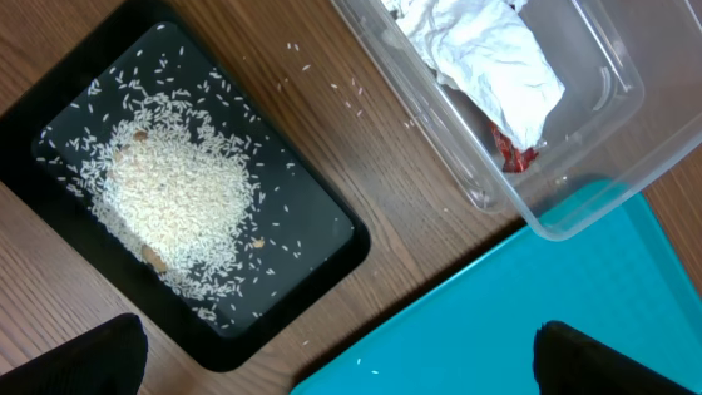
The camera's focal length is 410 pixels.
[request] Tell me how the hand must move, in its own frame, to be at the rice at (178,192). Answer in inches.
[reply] left: 5.7in, down: 3.3in, forward: 9.8in
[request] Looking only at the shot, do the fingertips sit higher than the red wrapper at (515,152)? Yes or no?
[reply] no
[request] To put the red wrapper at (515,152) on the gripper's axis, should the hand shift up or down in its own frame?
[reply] down
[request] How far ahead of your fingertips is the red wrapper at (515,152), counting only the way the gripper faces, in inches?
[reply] about 9.4in
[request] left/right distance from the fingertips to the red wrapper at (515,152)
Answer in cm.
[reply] right: 13.9cm
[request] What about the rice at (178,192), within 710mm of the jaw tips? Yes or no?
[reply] yes
